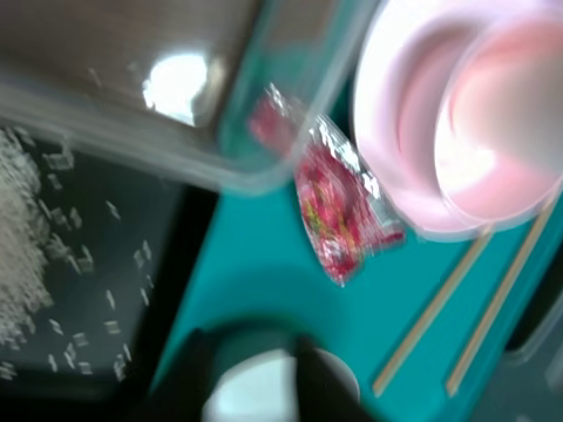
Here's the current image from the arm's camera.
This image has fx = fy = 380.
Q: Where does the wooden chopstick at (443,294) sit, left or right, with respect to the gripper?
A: Right.
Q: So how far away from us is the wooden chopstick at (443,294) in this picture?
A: 31.1 cm.
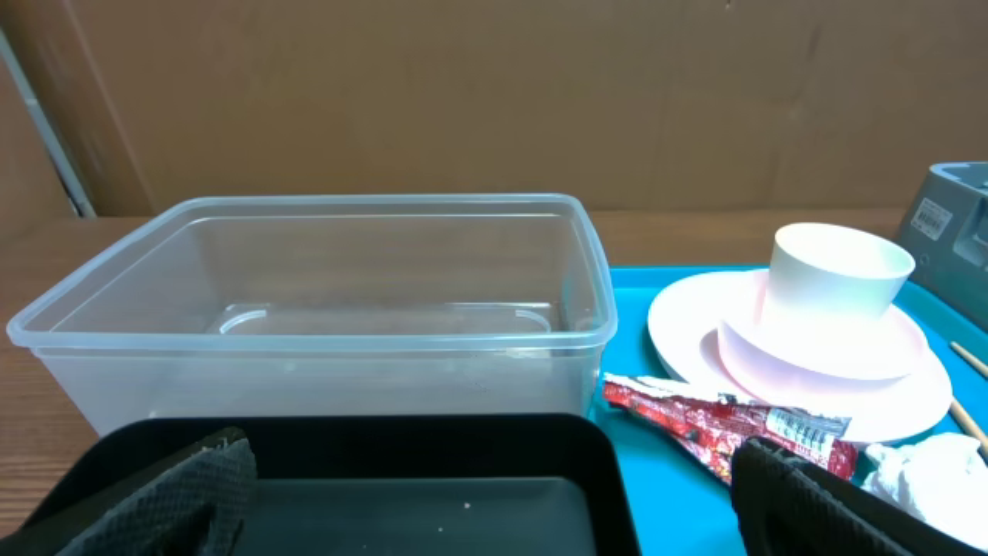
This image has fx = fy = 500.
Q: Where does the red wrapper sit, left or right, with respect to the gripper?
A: Right.
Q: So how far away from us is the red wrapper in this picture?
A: 28.1 cm.
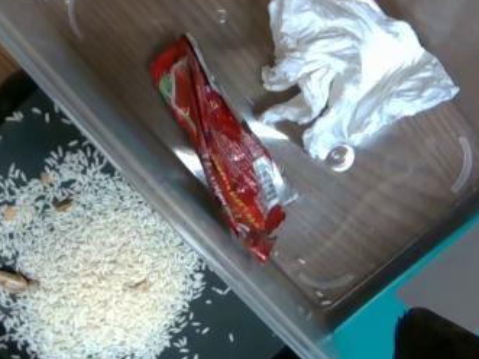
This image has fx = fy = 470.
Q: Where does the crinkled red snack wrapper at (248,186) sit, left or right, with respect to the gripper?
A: Right.
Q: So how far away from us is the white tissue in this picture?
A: 24.7 cm.
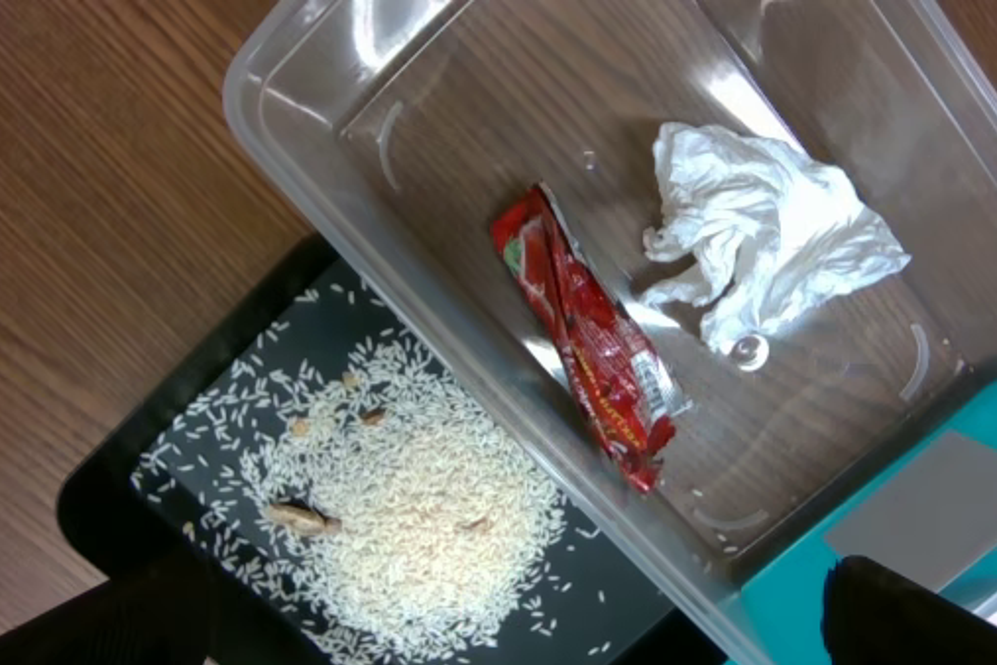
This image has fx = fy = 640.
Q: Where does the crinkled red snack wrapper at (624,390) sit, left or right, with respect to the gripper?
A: Right.
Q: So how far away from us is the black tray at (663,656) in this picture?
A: 33.4 cm.
